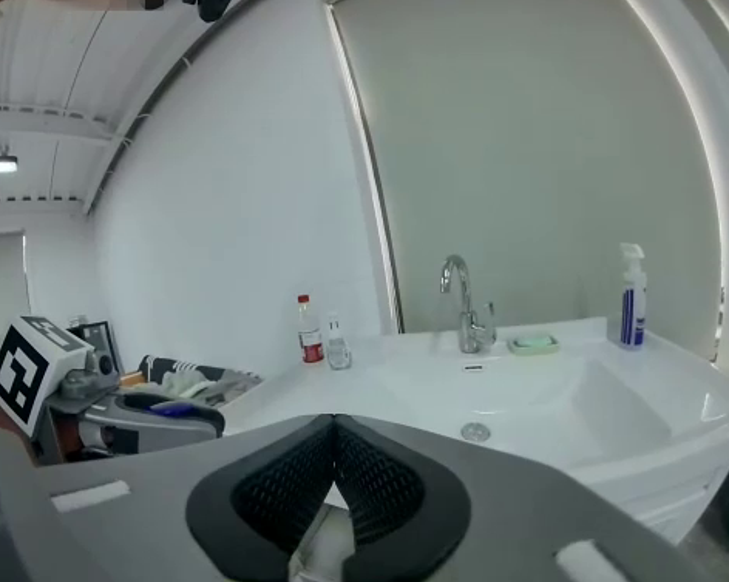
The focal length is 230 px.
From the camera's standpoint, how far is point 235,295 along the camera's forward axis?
3.178 ft

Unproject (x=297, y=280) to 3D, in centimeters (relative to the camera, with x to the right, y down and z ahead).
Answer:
(-24.8, -4.1, 83.9)

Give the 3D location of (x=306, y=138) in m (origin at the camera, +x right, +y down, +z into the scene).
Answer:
(-0.202, -0.570, 0.759)

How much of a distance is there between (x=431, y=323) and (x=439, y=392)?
0.424m

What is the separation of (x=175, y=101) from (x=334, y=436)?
6.838 ft

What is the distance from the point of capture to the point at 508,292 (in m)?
0.768

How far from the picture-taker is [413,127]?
78.7 centimetres

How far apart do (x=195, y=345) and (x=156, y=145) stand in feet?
4.829

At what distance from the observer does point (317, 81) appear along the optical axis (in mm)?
713

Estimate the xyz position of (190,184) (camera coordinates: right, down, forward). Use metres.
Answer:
(-0.941, -0.601, 1.014)

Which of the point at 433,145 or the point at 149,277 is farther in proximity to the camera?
the point at 149,277

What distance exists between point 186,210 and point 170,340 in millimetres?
908

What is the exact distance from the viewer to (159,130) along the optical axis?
43.74 inches

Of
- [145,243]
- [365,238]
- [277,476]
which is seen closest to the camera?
[277,476]

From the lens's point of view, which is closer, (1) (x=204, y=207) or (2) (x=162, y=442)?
(2) (x=162, y=442)

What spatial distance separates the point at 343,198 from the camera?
743mm

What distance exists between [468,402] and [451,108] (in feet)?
3.110

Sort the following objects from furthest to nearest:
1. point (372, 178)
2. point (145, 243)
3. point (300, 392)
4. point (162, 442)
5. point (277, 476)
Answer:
point (145, 243)
point (372, 178)
point (300, 392)
point (162, 442)
point (277, 476)

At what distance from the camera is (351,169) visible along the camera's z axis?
2.368 ft

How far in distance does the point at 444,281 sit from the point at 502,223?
449 millimetres

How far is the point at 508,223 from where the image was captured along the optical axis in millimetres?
736

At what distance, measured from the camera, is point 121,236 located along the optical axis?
149.9 centimetres

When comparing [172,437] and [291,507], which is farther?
[172,437]
